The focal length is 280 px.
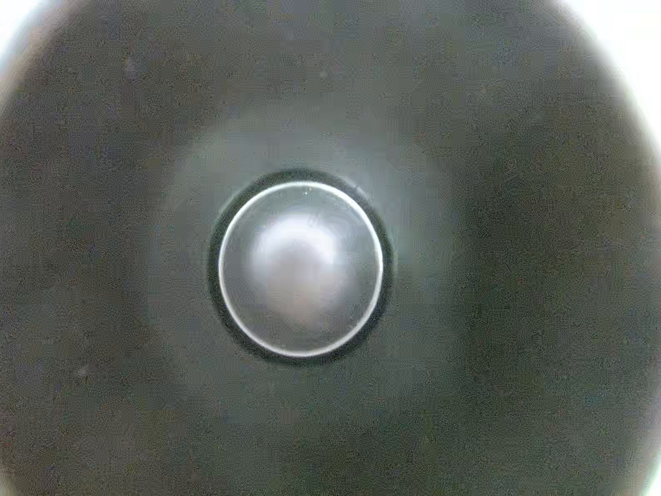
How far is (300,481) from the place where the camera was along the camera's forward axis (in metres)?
0.070

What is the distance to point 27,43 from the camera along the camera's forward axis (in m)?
0.045

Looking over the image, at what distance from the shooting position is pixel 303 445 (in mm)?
72

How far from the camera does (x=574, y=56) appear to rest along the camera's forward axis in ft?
0.186

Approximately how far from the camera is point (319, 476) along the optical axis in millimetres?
62

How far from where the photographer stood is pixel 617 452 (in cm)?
5.1

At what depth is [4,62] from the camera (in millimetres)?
44
